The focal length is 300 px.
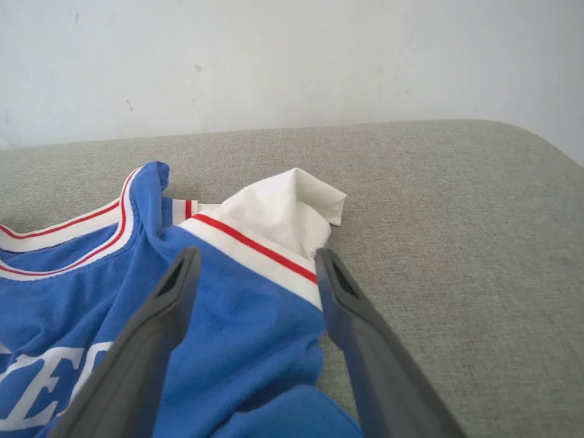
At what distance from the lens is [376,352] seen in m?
0.07

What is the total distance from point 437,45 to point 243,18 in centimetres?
26.4

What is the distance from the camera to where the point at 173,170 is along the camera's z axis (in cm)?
28.9

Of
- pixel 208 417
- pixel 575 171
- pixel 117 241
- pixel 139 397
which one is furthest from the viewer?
pixel 575 171

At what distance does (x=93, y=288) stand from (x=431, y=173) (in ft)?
0.94

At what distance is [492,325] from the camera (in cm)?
17.3

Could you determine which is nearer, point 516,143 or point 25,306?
point 25,306

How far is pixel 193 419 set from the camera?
11.6cm

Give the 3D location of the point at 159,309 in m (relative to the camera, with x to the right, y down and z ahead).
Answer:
(-0.035, 0.024, 0.075)

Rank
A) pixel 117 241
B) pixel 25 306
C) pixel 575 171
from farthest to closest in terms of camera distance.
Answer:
pixel 575 171 > pixel 117 241 > pixel 25 306

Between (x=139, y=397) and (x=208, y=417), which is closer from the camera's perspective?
(x=139, y=397)

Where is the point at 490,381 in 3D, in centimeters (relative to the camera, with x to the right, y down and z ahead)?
(9.9, 8.1, 15.1)

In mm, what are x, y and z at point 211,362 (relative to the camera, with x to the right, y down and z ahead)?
(-37, 65, 129)

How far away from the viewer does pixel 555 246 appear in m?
0.22

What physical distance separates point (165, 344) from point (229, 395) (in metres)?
0.07

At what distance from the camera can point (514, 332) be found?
0.17 metres

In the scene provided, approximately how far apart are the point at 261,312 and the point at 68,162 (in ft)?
0.99

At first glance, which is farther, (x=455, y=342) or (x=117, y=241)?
(x=117, y=241)

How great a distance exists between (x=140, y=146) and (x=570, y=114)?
2.085 feet

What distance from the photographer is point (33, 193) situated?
10.12 inches

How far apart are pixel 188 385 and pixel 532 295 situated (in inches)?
8.01

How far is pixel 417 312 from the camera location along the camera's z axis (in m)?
0.18

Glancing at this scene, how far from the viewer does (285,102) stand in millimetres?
478
